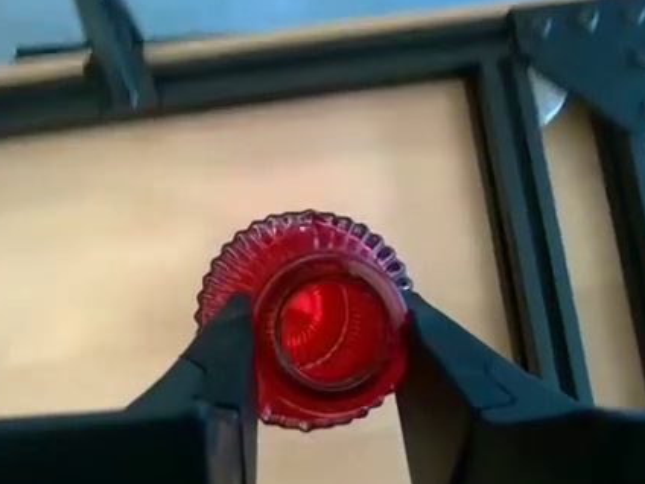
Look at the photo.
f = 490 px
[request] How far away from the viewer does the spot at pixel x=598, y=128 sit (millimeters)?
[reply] 222 mm
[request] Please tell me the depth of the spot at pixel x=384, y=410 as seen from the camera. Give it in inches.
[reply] 8.3 in
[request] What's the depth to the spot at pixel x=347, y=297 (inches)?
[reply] 3.7 in
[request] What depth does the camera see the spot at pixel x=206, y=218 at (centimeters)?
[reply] 21.4 cm
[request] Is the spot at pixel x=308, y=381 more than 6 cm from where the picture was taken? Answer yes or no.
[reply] yes
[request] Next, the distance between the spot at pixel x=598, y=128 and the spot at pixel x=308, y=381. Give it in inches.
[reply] 7.6 in
